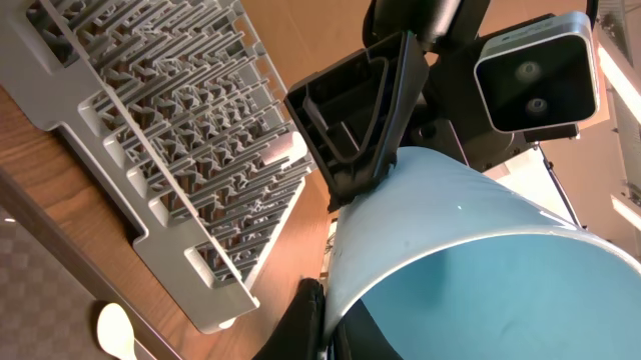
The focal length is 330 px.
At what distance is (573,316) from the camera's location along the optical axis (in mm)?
103

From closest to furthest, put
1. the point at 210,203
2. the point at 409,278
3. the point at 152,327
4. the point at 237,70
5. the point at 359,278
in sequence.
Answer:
the point at 359,278 < the point at 409,278 < the point at 152,327 < the point at 210,203 < the point at 237,70

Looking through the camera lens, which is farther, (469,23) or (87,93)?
(87,93)

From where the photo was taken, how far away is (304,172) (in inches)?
28.53

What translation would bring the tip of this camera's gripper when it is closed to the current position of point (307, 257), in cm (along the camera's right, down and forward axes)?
(-3.6, 15.4, 70.0)

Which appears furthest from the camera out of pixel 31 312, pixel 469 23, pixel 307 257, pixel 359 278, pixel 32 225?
pixel 307 257

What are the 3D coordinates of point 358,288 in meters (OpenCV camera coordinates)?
(0.008, 0.024, 0.071)

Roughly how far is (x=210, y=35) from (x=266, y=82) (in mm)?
161

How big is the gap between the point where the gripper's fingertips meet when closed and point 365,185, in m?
0.040

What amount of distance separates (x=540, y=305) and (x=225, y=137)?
574 millimetres

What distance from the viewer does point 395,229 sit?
0.270 feet

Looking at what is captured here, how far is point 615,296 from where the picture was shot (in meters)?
0.089

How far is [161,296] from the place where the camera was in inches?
15.93

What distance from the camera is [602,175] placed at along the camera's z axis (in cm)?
299.1

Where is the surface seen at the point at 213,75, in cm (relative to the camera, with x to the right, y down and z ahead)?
(-21.4, -20.6, 63.5)

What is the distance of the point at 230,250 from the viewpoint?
528mm

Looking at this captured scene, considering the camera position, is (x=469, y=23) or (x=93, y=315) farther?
(x=93, y=315)

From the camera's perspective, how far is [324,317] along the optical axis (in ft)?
0.251

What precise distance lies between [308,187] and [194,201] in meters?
0.495

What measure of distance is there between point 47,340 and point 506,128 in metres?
0.397

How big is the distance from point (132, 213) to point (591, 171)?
3780 millimetres

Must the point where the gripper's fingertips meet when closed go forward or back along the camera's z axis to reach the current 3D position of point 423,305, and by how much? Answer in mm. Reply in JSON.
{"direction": "forward", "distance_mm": 39}

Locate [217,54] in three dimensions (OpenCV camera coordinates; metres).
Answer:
(-0.216, -0.259, 0.666)

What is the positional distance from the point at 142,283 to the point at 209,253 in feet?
0.282

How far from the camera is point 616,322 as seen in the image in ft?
0.299

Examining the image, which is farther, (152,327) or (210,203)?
(210,203)

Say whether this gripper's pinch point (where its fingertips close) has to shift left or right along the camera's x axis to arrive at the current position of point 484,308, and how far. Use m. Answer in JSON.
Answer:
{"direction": "right", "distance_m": 0.064}
